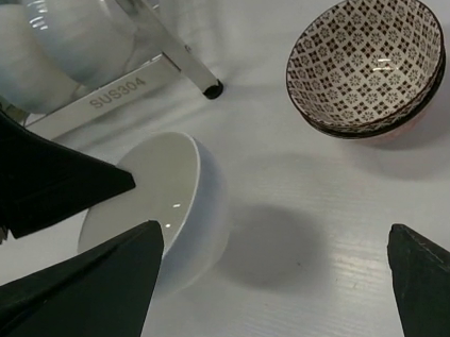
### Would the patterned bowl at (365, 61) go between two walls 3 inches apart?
no

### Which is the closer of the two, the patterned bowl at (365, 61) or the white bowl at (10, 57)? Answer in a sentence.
The patterned bowl is the nearer one.

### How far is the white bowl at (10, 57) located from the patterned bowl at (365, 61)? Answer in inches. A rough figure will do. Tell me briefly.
Around 14 inches.

